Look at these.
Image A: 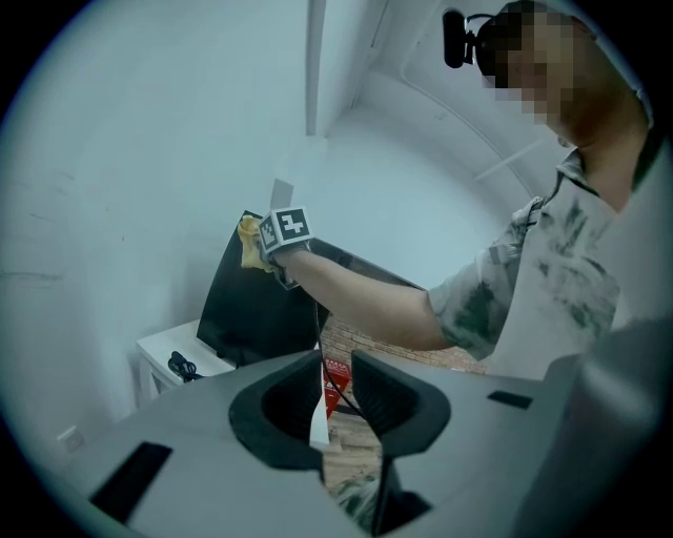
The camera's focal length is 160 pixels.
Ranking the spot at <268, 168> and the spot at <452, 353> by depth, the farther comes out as the spot at <452, 353>.
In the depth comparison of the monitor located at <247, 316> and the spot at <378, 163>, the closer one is the monitor located at <247, 316>.
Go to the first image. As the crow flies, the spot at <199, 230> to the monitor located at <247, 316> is 0.43 m.
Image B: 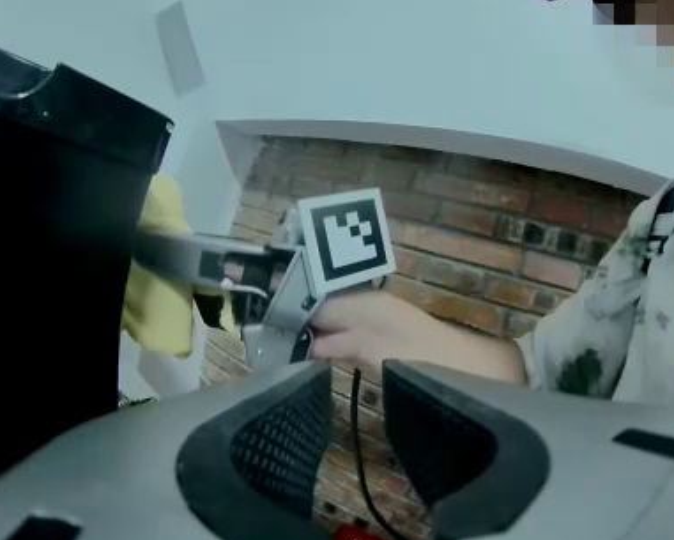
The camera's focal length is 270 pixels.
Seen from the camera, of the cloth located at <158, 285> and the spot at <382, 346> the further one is the spot at <382, 346>.
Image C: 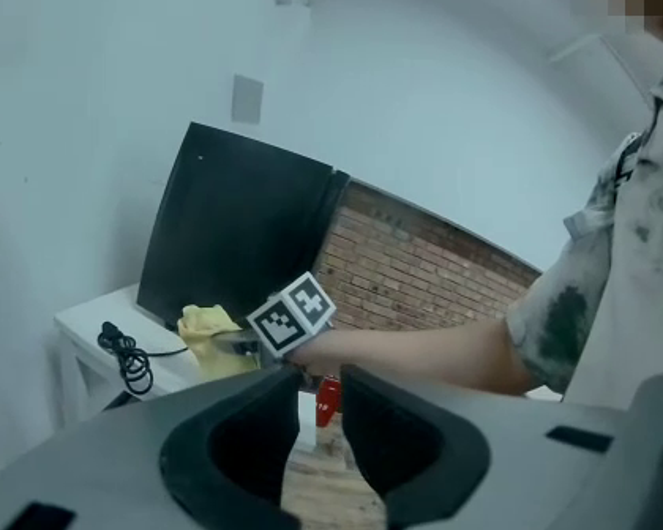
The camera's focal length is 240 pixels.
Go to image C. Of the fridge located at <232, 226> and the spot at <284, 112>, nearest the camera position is the fridge located at <232, 226>.
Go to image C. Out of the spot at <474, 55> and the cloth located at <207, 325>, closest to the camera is the cloth located at <207, 325>.
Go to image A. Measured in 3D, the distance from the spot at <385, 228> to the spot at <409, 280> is 0.50 m.
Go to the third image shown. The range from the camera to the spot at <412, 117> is 1.17 m.
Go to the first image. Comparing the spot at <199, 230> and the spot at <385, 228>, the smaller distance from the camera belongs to the spot at <199, 230>.
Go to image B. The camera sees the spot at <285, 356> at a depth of 0.20 m.
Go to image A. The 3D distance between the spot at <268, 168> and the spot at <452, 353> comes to 2.50 m.
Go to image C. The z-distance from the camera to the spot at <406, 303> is 1.49 m.
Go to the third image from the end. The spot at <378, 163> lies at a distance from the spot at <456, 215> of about 1.03 m.
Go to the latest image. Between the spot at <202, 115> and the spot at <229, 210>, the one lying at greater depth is the spot at <202, 115>.
